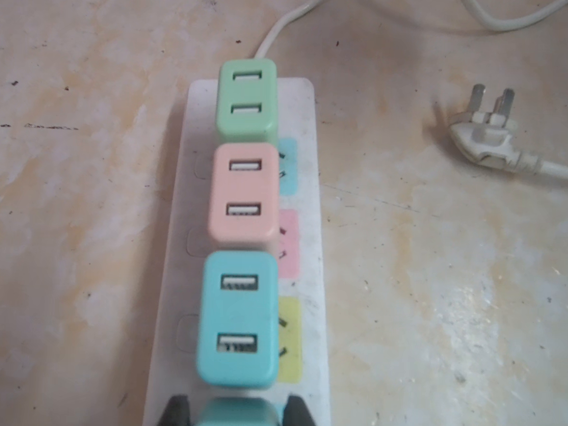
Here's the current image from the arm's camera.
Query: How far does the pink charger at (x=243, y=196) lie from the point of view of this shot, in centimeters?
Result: 11.7
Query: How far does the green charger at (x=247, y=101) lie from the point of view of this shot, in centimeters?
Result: 13.6
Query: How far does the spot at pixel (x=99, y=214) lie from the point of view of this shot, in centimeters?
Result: 19.2
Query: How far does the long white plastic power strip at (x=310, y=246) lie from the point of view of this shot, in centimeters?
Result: 16.2
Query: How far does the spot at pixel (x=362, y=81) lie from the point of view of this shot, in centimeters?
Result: 24.8
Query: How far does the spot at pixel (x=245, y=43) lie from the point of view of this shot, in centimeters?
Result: 26.0
